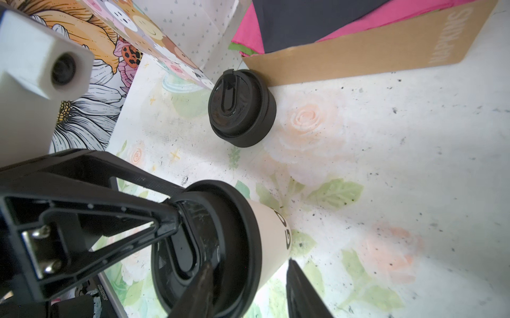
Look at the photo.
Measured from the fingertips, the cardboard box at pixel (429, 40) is 21.1 centimeters away.
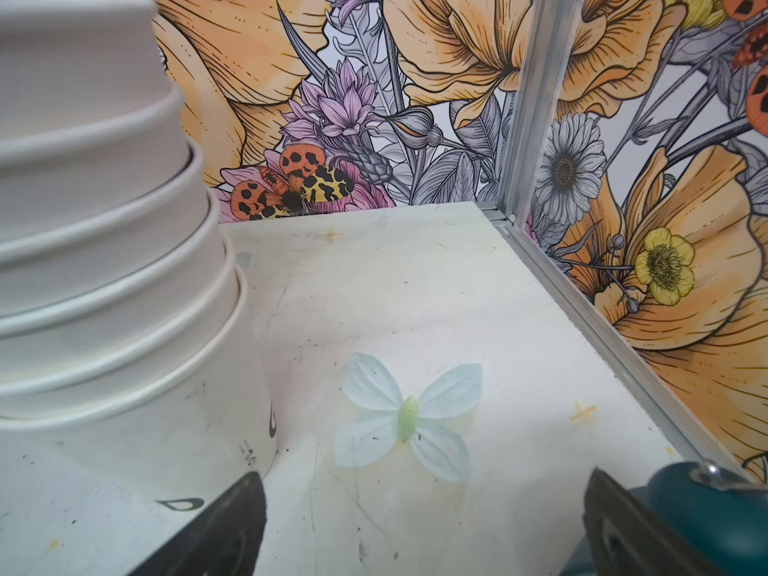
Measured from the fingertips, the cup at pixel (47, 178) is 12.1 centimeters away.
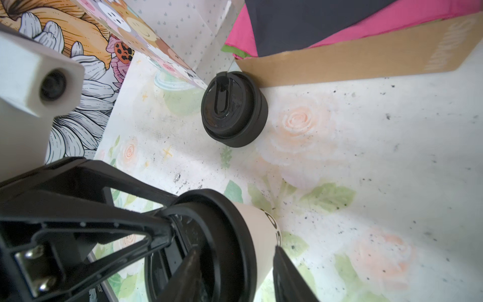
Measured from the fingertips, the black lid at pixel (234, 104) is 15.6 centimeters away.
